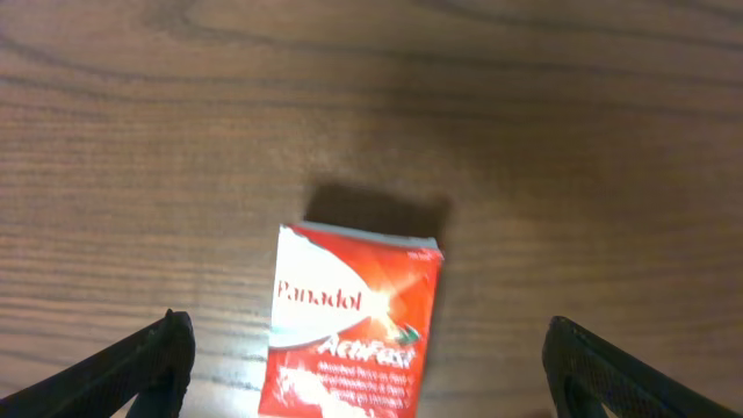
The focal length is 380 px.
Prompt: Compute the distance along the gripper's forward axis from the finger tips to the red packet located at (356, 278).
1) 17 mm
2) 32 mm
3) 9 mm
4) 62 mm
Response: 4

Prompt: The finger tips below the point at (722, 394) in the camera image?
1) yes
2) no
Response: 2

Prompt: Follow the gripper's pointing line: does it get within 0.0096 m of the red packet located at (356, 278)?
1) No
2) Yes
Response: 1

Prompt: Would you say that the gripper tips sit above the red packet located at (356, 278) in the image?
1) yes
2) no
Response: 2

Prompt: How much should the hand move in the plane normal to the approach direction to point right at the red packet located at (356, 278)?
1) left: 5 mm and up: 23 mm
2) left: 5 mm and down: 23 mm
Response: 2

